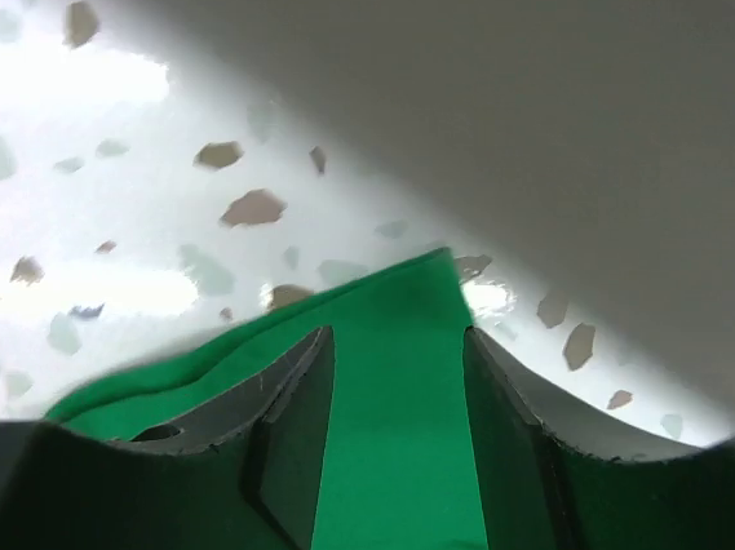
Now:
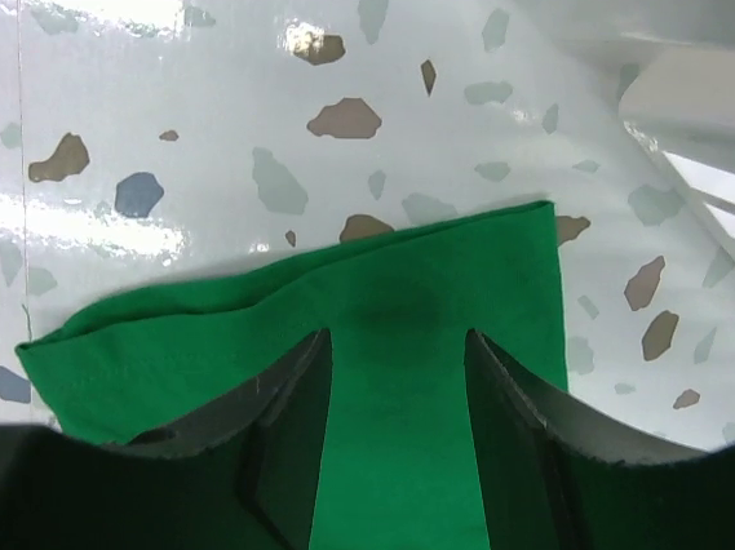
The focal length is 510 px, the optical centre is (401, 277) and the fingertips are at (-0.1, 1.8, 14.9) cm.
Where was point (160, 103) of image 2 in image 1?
[93, 222]
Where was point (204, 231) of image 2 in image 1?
[150, 320]
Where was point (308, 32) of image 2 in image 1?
[208, 144]
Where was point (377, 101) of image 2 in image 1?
[279, 188]
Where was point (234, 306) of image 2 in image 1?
[183, 382]
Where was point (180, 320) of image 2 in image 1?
[139, 400]
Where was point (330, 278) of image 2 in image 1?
[264, 345]
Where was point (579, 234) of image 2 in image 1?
[483, 270]
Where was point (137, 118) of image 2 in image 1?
[76, 236]
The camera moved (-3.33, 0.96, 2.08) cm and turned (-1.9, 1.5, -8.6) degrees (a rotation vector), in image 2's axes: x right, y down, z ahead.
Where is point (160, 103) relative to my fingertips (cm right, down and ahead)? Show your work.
Same point in image 1: (93, 222)
Lens distortion: small
Corrected for the turn = (93, 222) rotated by (1.9, -1.5, 8.6) degrees = (86, 156)
Disparity in x = 86 - 160 = -74 px
Pixels from centre = 86 - 401 = -315 px
Depth = (focal length · move right - pixels from centre · move ahead) / disparity = (510 · (-3.33) - (-315) · 2.08) / (-74) = (-1698.3 - (-655.2)) / (-74) = -1043.1 / (-74) = 14.1 cm
Right of the camera = (x - centre x) · depth / focal length = (160 - 401) · 14.1 / 510 = -6.7 cm
Down from the camera = (y - centre y) · depth / focal length = (103 - 277) · 14.1 / 510 = -4.8 cm
From the fingertips = (right, down, depth) - fingertips = (-6.7, -4.8, 14.1) - (-0.1, 1.8, 14.9) = (-6.6, -6.6, -0.8) cm
Between the fingers? no
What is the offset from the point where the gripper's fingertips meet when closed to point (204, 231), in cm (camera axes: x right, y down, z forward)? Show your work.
Same point in image 1: (150, 320)
Lens distortion: small
Corrected for the turn = (150, 320) rotated by (1.9, -1.5, 8.6) degrees = (131, 264)
Disparity in x = 131 - 204 = -73 px
Pixels from centre = 131 - 401 = -270 px
Depth = (focal length · move right - pixels from centre · move ahead) / disparity = (510 · (-3.33) - (-270) · 2.08) / (-73) = (-1698.3 - (-561.6)) / (-73) = -1136.7 / (-73) = 15.6 cm
Right of the camera = (x - centre x) · depth / focal length = (204 - 401) · 15.6 / 510 = -6.0 cm
Down from the camera = (y - centre y) · depth / focal length = (231 - 277) · 15.6 / 510 = -1.4 cm
From the fingertips = (right, down, depth) - fingertips = (-6.0, -1.4, 15.6) - (-0.1, 1.8, 14.9) = (-5.9, -3.2, 0.7) cm
Between the fingers? no
